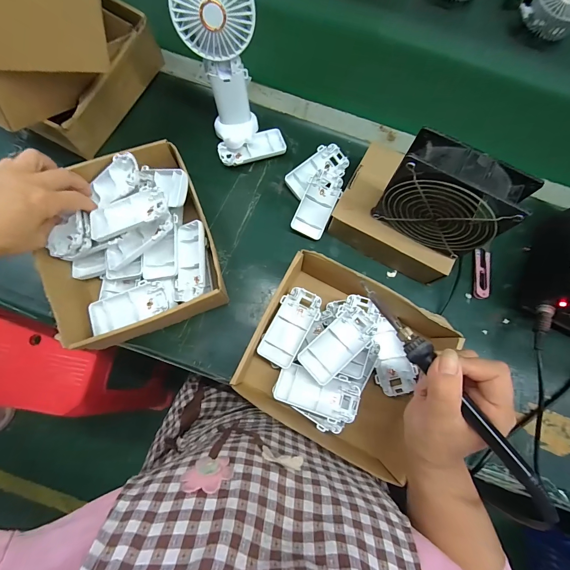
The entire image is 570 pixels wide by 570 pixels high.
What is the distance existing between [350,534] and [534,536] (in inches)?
43.97

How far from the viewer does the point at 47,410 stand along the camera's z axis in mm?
643

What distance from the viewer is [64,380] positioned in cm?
64.6

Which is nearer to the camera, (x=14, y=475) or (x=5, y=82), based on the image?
(x=5, y=82)

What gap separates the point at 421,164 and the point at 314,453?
1.008 feet

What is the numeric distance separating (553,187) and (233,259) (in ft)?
1.607

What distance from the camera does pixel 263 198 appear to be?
0.444 metres

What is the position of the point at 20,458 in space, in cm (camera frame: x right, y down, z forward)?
(-90.1, 59.1, 104.2)

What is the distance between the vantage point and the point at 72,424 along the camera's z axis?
1118mm

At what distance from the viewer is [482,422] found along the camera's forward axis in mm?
228

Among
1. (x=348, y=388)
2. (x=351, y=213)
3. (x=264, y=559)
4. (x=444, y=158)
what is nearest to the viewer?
(x=264, y=559)

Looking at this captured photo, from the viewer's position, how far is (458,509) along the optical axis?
273 mm

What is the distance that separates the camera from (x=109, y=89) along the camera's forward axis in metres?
0.412

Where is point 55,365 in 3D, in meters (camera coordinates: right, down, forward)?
(-0.487, 0.171, 0.650)

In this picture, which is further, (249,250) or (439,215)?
(249,250)

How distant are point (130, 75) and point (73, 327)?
13.97 inches

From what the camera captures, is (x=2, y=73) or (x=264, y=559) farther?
(x=2, y=73)

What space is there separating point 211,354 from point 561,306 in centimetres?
43.7

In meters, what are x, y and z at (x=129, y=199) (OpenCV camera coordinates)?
(-0.186, -0.103, 0.366)

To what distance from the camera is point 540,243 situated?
1.411 feet

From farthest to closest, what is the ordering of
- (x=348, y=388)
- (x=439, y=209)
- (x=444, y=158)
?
(x=348, y=388) > (x=439, y=209) > (x=444, y=158)

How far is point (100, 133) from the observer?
435 mm

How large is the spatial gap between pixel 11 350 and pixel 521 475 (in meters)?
0.861
